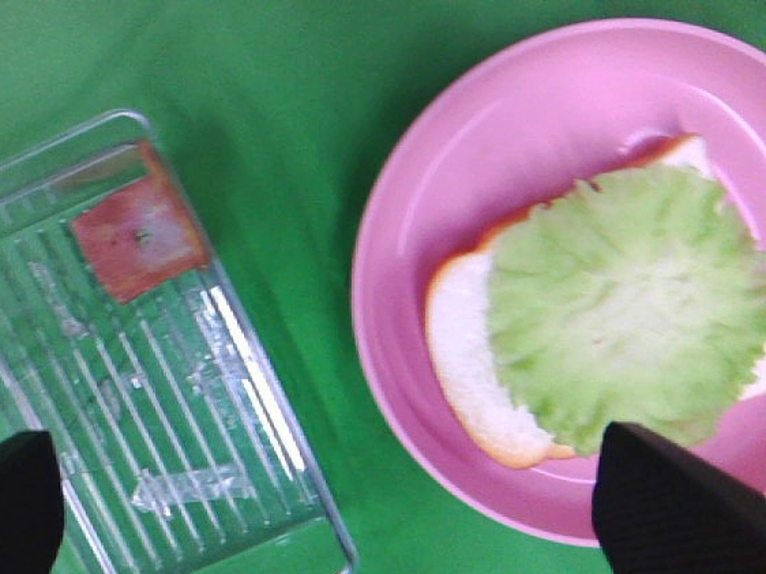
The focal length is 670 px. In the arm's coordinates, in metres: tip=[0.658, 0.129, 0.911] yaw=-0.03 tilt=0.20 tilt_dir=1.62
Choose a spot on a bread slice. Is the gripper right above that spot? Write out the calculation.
Bread slice: at (503, 428)
Spot straight below the gripper: (326, 302)
Gap right in the picture ≈ 0.074 m
Gap up in the picture ≈ -0.048 m
Picture right, in the arm's axes = (cos(yaw), sin(yaw)) = (cos(-0.03), sin(-0.03)) = (1.000, -0.030)
Picture up, in the arm's axes = (-sin(yaw), cos(yaw)) = (0.030, 1.000)
Move = gap right * picture right + gap up * picture up = 0.074 * (1.000, -0.030) + (-0.048) * (0.030, 1.000) = (0.073, -0.050) m
New position = tip + move = (0.658, 0.129) + (0.073, -0.050) = (0.731, 0.079) m
Distance to move = sqrt(0.073^2 + (-0.050)^2) = 0.088 m
Lined up (within 0.02 m)? 0.088 >= 0.02, so no
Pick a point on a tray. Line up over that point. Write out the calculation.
Tray: at (203, 524)
Spot straight below the gripper: (326, 302)
Gap right in the picture ≈ -0.055 m
Gap up in the picture ≈ -0.105 m
Picture right, in the arm's axes = (cos(yaw), sin(yaw)) = (cos(-0.03), sin(-0.03)) = (1.000, -0.030)
Picture up, in the arm's axes = (-sin(yaw), cos(yaw)) = (0.030, 1.000)
Move = gap right * picture right + gap up * picture up = -0.055 * (1.000, -0.030) + (-0.105) * (0.030, 1.000) = (-0.058, -0.103) m
New position = tip + move = (0.658, 0.129) + (-0.058, -0.103) = (0.600, 0.026) m
Distance to move = sqrt((-0.058)^2 + (-0.103)^2) = 0.118 m
Already lined up (within 0.02 m)? 0.118 >= 0.02, so no
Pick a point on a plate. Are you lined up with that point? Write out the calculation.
Plate: at (582, 96)
Spot straight below the gripper: (326, 302)
Gap right in the picture ≈ 0.102 m
Gap up in the picture ≈ 0.088 m
Picture right, in the arm's axes = (cos(yaw), sin(yaw)) = (cos(-0.03), sin(-0.03)) = (1.000, -0.030)
Picture up, in the arm's axes = (-sin(yaw), cos(yaw)) = (0.030, 1.000)
Move = gap right * picture right + gap up * picture up = 0.102 * (1.000, -0.030) + 0.088 * (0.030, 1.000) = (0.105, 0.085) m
New position = tip + move = (0.658, 0.129) + (0.105, 0.085) = (0.763, 0.214) m
Distance to move = sqrt(0.105^2 + 0.085^2) = 0.135 m
Lined up (within 0.02 m)? 0.135 >= 0.02, so no
